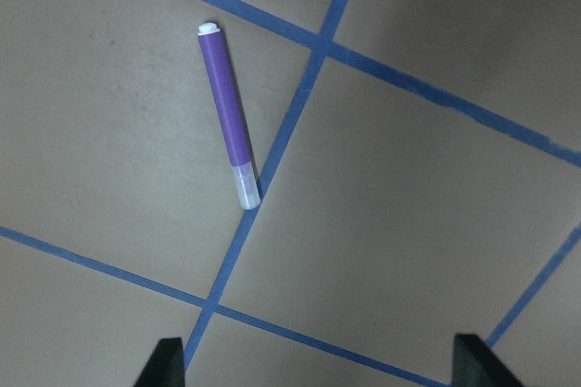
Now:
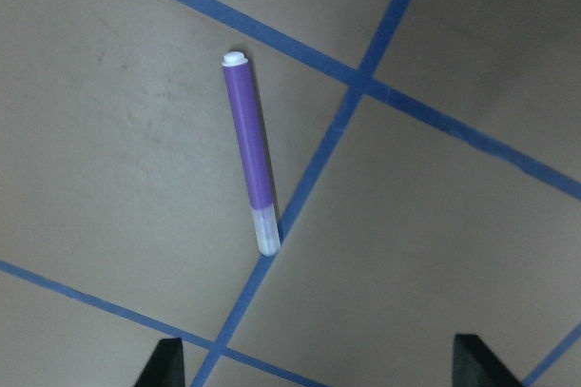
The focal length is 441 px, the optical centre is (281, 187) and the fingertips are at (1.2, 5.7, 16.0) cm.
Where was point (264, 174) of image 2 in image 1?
[241, 134]
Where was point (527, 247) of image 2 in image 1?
[487, 193]
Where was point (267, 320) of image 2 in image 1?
[253, 275]
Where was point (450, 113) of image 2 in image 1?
[405, 70]
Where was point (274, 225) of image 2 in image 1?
[253, 181]
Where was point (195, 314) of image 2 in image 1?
[187, 272]
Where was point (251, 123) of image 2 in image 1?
[226, 86]
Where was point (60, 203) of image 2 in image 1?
[59, 171]
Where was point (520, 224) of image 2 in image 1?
[479, 171]
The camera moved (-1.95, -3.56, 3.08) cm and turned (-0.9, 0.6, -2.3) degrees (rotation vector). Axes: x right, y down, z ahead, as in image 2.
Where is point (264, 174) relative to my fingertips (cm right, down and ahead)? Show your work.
In image 1: (241, 134)
Lens distortion: small
With the camera's turn undone = (241, 134) rotated by (0.9, -0.6, 2.3) degrees = (239, 125)
Parallax in y = 125 - 174 = -49 px
Pixels from centre = 125 - 187 = -62 px
Depth = (focal length * move down - pixels from centre * move ahead) / parallax = (441 * (-3.56) - (-62) * 3.08) / (-49) = (-1569.96 - (-190.96)) / (-49) = -1379 / (-49) = 28.1 cm
Right of the camera = (x - centre x) * depth / focal length = (264 - 281) * 28.1 / 441 = -1.1 cm
Down from the camera = (y - centre y) * depth / focal length = (174 - 187) * 28.1 / 441 = -0.8 cm
Offset = (right, down, depth) - fingertips = (-1.1, -0.8, 28.1) - (1.2, 5.7, 16.0) = (-2.3, -6.5, 12.1) cm
Between the fingers? no
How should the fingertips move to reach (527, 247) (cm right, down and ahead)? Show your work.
In image 1: (487, 193)
Lens distortion: small
With the camera's turn undone = (487, 193) rotated by (0.9, -0.6, 2.3) degrees = (481, 194)
Parallax in y = 194 - 247 = -53 px
Pixels from centre = 194 - 187 = 7 px
Depth = (focal length * move down - pixels from centre * move ahead) / parallax = (441 * (-3.56) - 7 * 3.08) / (-53) = (-1569.96 - 21.56) / (-53) = -1591.52 / (-53) = 30.0 cm
Right of the camera = (x - centre x) * depth / focal length = (527 - 281) * 30.0 / 441 = 16.7 cm
Down from the camera = (y - centre y) * depth / focal length = (247 - 187) * 30.0 / 441 = 4.1 cm
Offset = (right, down, depth) - fingertips = (16.7, 4.1, 30.0) - (1.2, 5.7, 16.0) = (15.5, -1.6, 14.0) cm
Between the fingers? no
